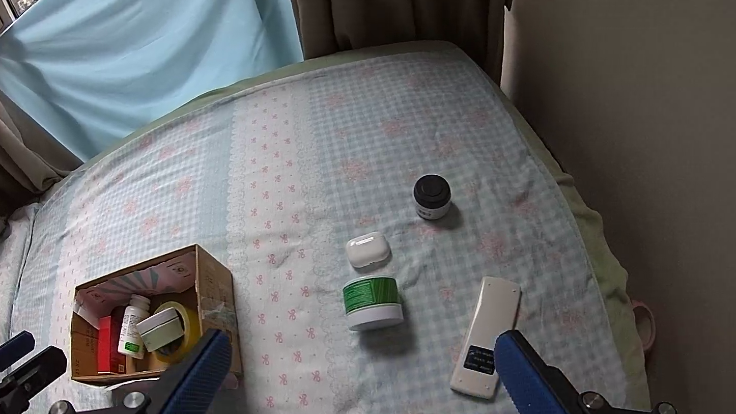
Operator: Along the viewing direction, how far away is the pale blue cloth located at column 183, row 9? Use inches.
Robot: 25.2
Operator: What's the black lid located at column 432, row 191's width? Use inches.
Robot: 2.1
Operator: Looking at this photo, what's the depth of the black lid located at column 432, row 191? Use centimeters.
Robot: 43.6
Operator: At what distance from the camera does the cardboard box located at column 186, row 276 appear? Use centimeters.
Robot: 43.0
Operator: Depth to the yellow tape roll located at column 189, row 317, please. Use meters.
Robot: 0.402
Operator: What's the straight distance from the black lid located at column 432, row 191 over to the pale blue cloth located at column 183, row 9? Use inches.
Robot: 35.3
